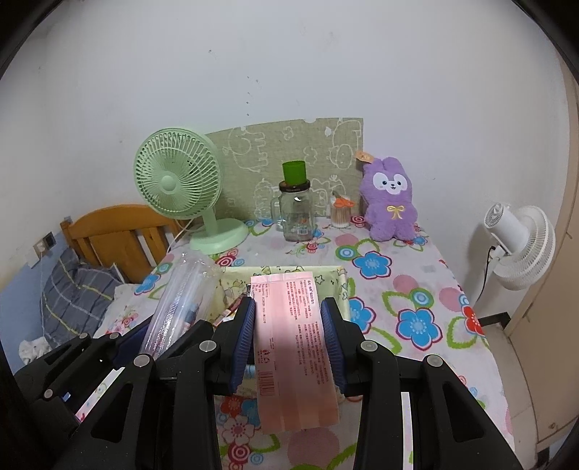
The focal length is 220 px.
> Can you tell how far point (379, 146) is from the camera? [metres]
Maybe 0.513 m.
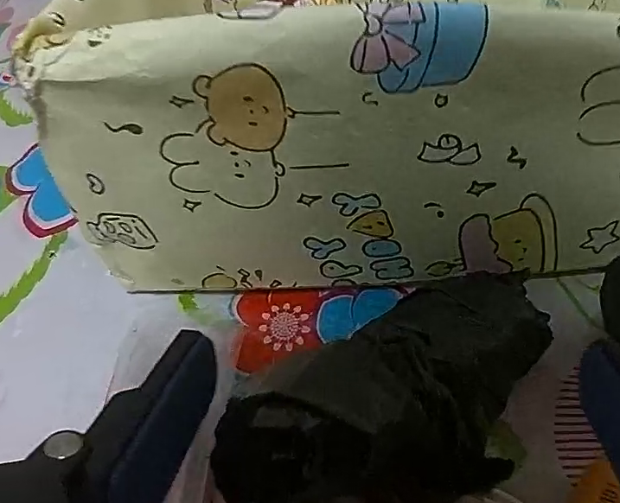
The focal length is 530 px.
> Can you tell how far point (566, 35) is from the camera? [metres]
Maybe 0.097 m.
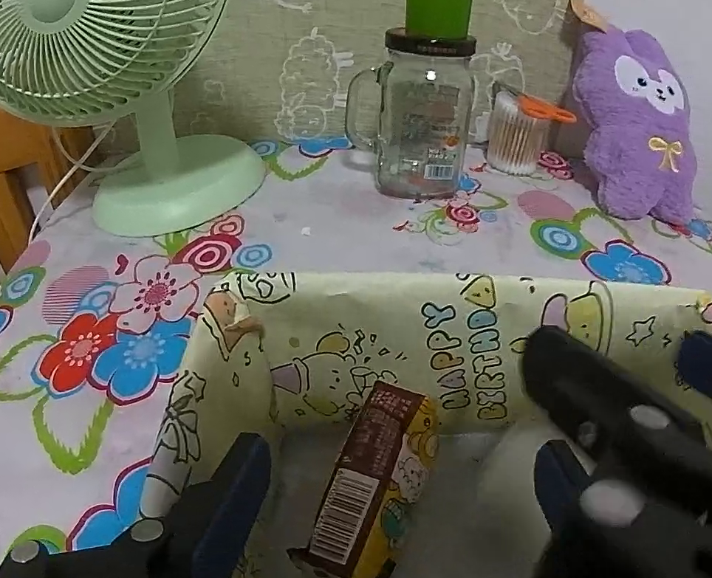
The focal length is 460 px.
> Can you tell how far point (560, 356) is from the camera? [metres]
Maybe 0.098 m.
